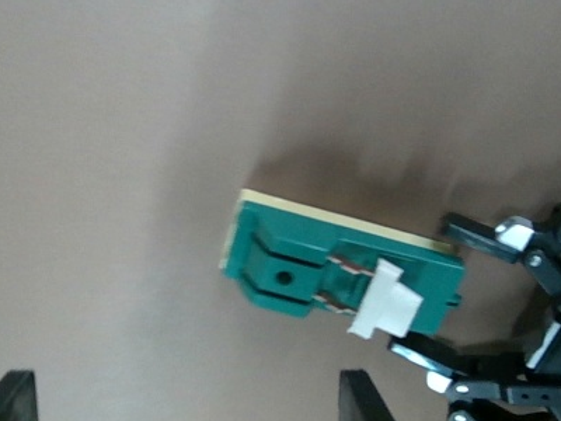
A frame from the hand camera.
Please identify which of point 167,185 and point 438,411 is nearest the camera.
point 167,185

Give me the depth of point 20,163. (Unit: cm) Number only.
29.0

Point 443,185 and point 438,411: distance? (Unit: cm) Number only.
15.1

Distance from point 354,118 to point 435,180? (Unit: cm) Number only.
5.5

Has point 354,118 got more than 13 cm of space between it and the camera?
yes

